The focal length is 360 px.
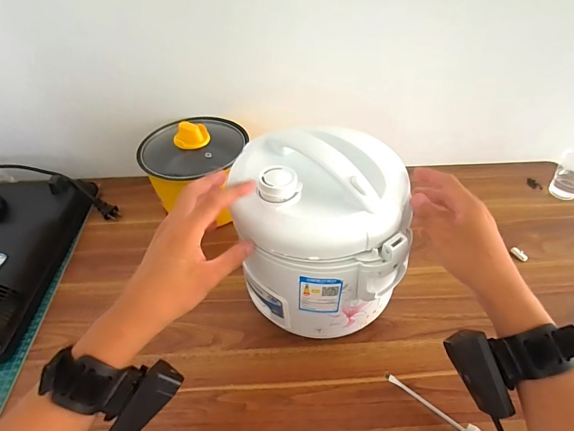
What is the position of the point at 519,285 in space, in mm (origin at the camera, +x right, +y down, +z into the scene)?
(195, 58, 286)

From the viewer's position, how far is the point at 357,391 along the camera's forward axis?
1.400 ft

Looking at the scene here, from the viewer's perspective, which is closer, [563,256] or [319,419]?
[319,419]

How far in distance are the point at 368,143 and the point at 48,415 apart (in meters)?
0.38

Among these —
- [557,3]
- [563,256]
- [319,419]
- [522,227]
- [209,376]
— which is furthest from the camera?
[557,3]

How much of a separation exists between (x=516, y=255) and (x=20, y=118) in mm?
950

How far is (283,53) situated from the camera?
2.689ft

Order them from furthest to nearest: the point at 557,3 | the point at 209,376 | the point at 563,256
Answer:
the point at 557,3, the point at 563,256, the point at 209,376

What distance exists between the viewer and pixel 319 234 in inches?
13.59

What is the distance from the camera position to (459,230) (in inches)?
12.69

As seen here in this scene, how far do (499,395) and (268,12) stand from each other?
79.8cm

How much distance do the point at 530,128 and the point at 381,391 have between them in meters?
0.63

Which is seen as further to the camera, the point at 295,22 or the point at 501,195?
the point at 295,22

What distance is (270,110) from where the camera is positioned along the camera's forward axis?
881 mm

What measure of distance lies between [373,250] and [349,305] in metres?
0.08

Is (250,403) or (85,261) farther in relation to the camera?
(85,261)

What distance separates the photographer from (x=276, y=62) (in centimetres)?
83.2

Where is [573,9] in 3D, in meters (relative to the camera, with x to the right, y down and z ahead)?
(0.565, -0.405, 0.679)

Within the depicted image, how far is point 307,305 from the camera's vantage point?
0.40m

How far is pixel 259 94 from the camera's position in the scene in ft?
2.85

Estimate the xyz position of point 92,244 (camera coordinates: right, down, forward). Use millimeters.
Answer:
(-328, 50, 644)

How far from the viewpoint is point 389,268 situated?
1.179 ft

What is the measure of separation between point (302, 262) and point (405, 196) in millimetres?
131
